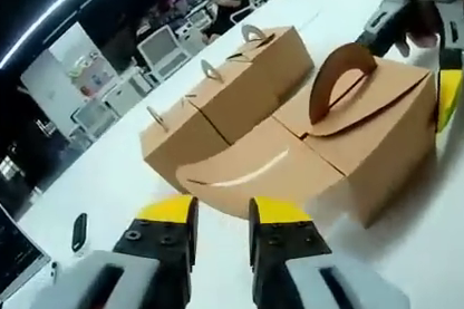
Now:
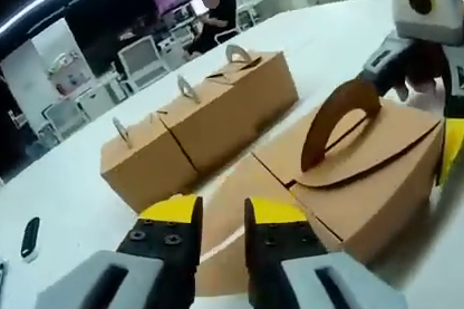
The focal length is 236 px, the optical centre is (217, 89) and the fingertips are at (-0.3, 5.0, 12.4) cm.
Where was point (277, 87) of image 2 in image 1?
[293, 59]
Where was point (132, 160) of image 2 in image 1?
[169, 141]
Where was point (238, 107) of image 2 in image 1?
[259, 81]
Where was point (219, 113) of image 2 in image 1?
[242, 89]
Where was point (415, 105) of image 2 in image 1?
[418, 62]
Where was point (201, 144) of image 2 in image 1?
[229, 118]
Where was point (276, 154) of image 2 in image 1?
[289, 114]
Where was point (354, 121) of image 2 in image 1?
[352, 79]
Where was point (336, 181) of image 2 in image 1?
[340, 129]
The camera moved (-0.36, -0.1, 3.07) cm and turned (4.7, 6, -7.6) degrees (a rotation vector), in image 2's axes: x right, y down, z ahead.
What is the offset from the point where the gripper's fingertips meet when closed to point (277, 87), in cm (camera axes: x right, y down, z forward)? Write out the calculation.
In image 1: (293, 59)
Lens distortion: too large to triangulate
Depth ≈ 33.4 cm
Right of the camera ≈ 8.7 cm
Down from the camera ≈ -0.3 cm
Offset = (right, down, depth) − fingertips = (8.7, -0.3, 33.4) − (-0.3, 5.0, 12.4) = (9.0, -5.3, 21.0) cm
Between the fingers? no
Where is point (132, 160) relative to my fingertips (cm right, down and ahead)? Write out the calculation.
In image 1: (169, 141)
Lens distortion: small
With the camera's turn undone = (169, 141) rotated by (-4.7, -6, 7.6) degrees = (133, 155)
Disparity in y = 155 − 160 = -5 px, too small to triangulate
Depth ≈ 24.3 cm
Right of the camera ≈ -9.5 cm
Down from the camera ≈ 7.8 cm
Offset = (right, down, depth) − fingertips = (-9.5, 7.8, 24.3) − (-0.3, 5.0, 12.4) = (-9.2, 2.8, 11.9) cm
Between the fingers? no
